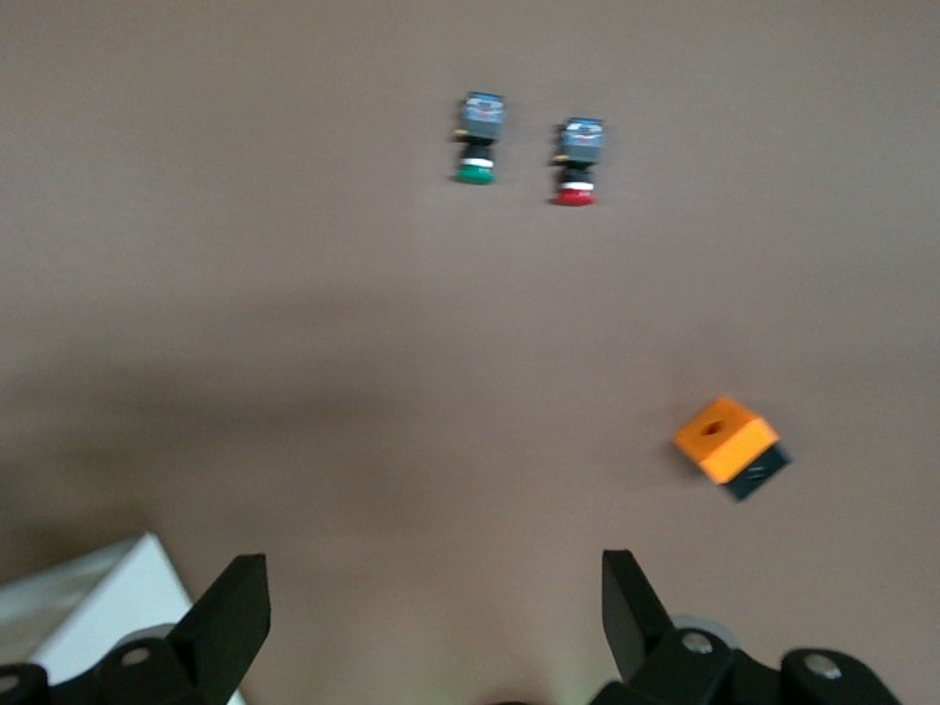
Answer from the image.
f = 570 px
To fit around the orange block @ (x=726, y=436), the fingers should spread 8 cm.
